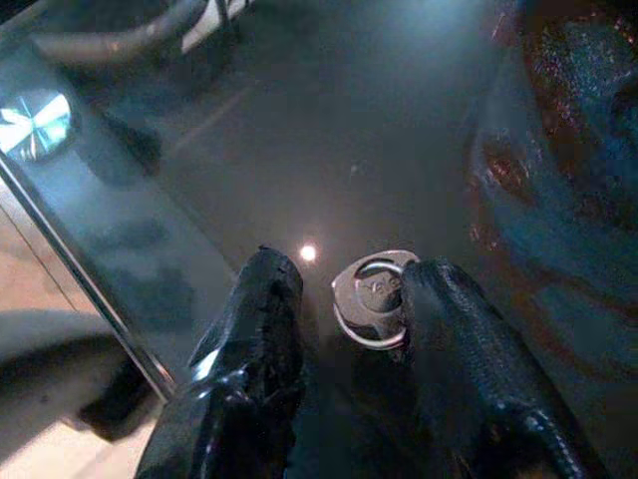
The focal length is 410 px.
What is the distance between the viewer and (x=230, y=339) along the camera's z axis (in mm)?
63

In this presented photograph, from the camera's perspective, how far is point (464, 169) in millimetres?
133

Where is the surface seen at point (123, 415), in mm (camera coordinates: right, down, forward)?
(-160, 148, 327)

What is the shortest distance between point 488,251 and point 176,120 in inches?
4.75

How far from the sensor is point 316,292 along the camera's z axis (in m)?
0.11

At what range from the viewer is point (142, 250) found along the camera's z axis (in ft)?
0.43

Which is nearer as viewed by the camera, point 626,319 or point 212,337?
point 212,337

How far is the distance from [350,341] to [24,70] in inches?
6.38

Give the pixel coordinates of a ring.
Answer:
[374, 297]

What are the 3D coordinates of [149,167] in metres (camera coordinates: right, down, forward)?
(-0.062, -0.024, 0.146)

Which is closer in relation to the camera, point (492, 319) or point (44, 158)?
point (492, 319)

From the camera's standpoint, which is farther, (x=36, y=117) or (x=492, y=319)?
(x=36, y=117)

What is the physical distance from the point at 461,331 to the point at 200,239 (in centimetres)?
9.3

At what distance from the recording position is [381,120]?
0.14 meters

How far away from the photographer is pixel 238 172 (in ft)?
0.42

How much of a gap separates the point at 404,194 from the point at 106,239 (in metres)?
0.10

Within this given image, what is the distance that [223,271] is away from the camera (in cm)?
12.9

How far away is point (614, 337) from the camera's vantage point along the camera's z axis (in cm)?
9.8
